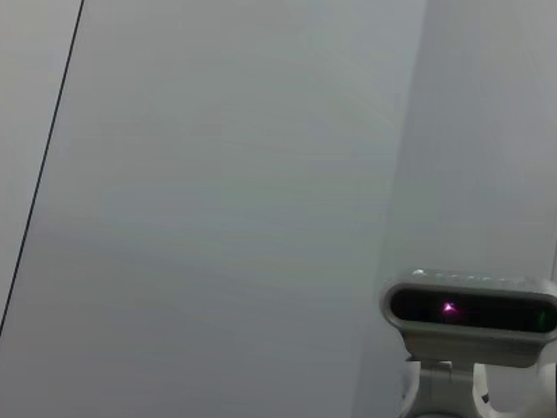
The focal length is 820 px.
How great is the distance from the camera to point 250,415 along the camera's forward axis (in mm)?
856

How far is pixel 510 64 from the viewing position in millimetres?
1437

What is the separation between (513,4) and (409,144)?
31.9 cm

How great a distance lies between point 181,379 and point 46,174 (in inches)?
10.38

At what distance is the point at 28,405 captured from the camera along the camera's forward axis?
841 mm

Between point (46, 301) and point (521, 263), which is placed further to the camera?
point (521, 263)

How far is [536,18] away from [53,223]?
963 millimetres

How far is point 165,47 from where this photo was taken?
0.92 metres

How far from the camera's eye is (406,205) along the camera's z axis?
4.480ft

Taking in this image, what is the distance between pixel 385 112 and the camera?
927 millimetres

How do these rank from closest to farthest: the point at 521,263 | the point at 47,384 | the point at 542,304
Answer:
the point at 542,304 → the point at 47,384 → the point at 521,263

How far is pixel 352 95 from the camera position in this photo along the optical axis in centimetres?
92.8

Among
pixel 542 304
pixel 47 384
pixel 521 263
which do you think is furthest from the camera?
pixel 521 263

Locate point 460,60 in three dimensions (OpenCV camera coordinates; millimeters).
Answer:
(307, -254, 1432)

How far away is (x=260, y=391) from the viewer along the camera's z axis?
86.2cm

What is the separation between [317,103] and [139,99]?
199 mm

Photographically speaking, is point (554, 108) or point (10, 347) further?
point (554, 108)

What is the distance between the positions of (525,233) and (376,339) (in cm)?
54.6

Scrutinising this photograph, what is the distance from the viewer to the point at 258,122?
0.91 meters

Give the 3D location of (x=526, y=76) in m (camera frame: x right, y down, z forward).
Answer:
(0.418, -0.226, 1.442)

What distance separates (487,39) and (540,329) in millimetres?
1102

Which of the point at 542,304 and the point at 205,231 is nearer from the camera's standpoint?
the point at 542,304

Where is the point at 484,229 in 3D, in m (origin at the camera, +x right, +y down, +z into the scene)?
(0.333, 0.034, 1.371)
